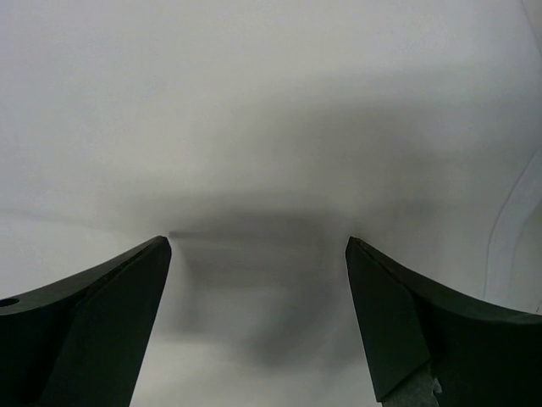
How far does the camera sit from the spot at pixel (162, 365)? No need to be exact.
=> About 18 centimetres from the camera.
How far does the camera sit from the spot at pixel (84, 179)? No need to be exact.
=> About 16 centimetres from the camera.
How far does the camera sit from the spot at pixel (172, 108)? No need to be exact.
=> About 15 centimetres from the camera.
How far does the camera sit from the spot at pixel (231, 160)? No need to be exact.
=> About 15 centimetres from the camera.
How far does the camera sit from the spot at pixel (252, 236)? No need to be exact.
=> About 16 centimetres from the camera.
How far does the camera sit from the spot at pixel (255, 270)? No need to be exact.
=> About 16 centimetres from the camera.
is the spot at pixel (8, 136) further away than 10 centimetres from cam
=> Yes.
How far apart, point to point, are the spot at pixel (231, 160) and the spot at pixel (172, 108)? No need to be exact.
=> Estimated: 4 centimetres.
